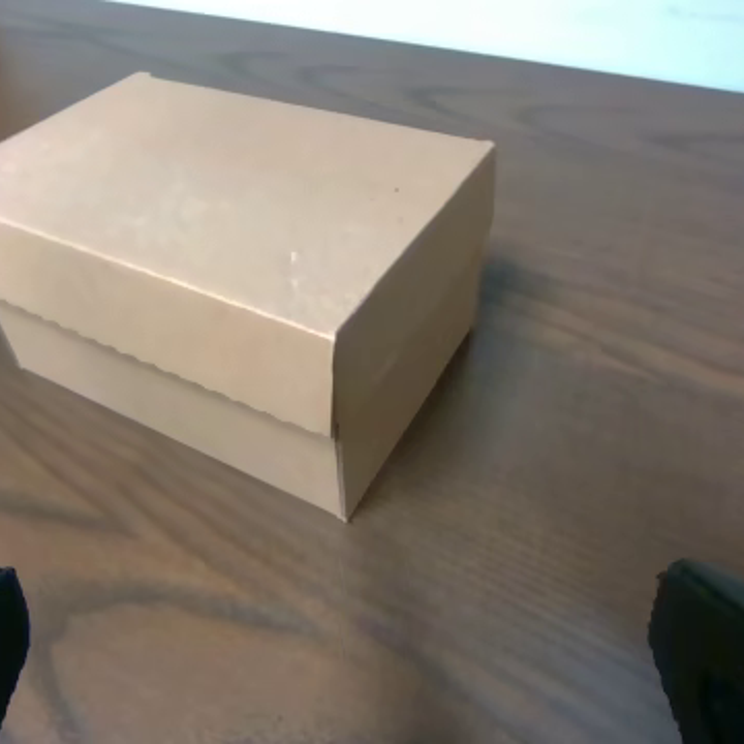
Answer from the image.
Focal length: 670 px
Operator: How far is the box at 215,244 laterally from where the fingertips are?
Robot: 39 mm to the left
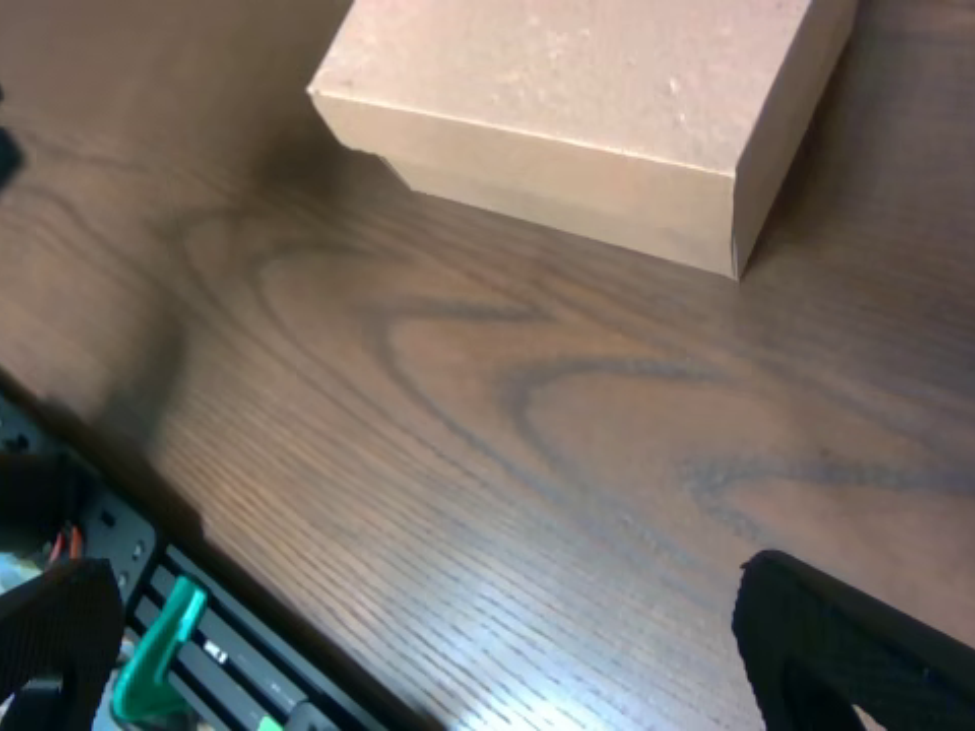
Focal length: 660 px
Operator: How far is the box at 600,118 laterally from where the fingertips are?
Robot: 63 mm to the right
